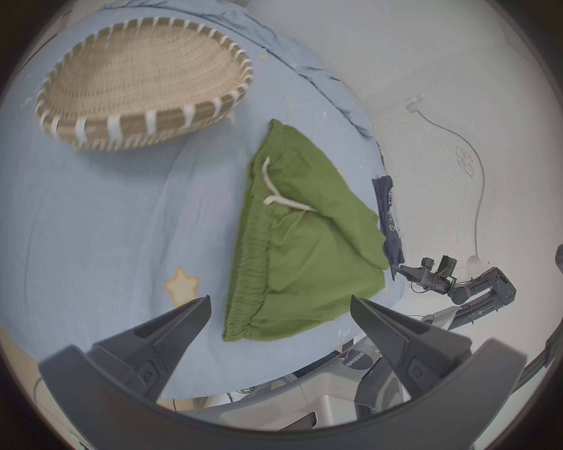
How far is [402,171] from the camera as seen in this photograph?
85.5 cm

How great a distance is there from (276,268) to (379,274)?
39.1 cm

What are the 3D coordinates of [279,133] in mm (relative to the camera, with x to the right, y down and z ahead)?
(-3, -146, 219)

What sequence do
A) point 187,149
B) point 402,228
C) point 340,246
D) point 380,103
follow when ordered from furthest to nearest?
point 380,103 → point 402,228 → point 340,246 → point 187,149

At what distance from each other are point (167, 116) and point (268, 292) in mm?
173

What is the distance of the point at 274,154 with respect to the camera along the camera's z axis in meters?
0.189

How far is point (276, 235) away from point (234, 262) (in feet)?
0.177

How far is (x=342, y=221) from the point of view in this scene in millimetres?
246

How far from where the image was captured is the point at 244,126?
0.722 feet

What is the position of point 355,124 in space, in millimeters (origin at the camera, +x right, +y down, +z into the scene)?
(405, -556, 691)

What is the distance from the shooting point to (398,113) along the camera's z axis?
0.890 m

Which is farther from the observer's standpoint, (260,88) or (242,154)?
(260,88)

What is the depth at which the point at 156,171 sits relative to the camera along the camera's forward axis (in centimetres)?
13.0

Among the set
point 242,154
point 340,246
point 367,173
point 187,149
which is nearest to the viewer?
point 187,149

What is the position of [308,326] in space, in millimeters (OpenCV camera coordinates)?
(38, 147, 194)

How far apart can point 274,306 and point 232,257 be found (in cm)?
7.1

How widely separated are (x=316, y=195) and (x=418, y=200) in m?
0.973

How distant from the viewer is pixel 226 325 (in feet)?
0.414

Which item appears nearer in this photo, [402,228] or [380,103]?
[402,228]

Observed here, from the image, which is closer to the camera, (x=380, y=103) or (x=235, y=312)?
(x=235, y=312)

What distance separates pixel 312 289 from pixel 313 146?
9.73 inches

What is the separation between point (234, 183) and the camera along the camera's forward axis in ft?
0.619

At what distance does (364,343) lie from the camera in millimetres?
306
